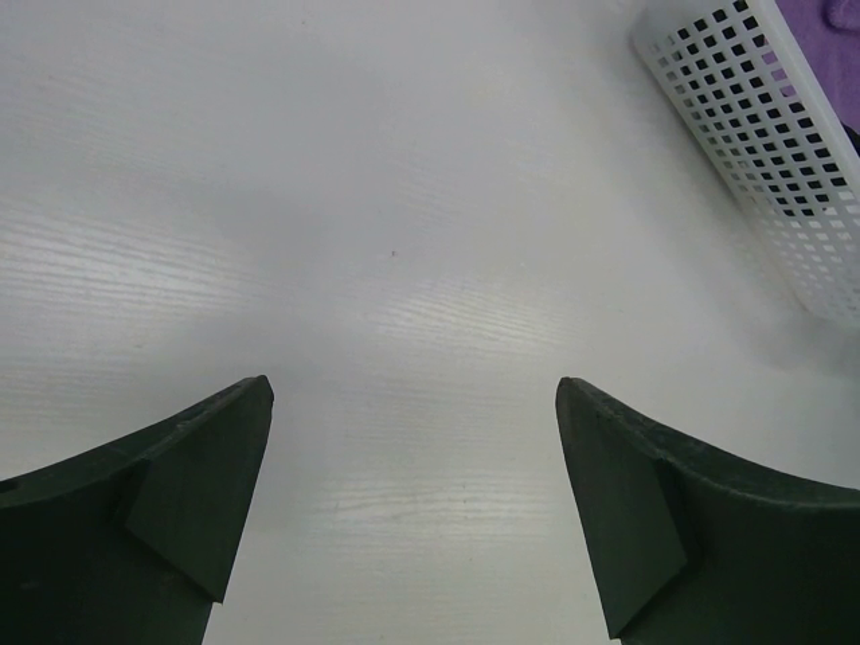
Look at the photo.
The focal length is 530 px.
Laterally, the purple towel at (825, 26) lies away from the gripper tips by 27.1cm right.
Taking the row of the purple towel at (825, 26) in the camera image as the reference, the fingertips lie below it.
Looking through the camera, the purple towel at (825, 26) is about 35.2cm away.
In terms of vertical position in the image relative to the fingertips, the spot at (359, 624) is further down.
